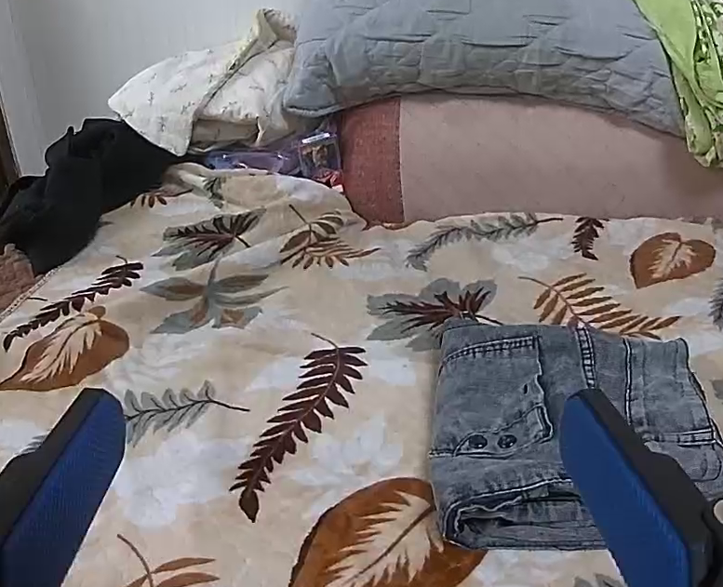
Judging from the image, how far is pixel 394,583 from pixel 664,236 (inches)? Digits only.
24
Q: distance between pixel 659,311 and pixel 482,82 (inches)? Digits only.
16
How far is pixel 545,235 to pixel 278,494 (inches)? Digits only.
20
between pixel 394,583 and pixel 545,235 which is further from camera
pixel 545,235
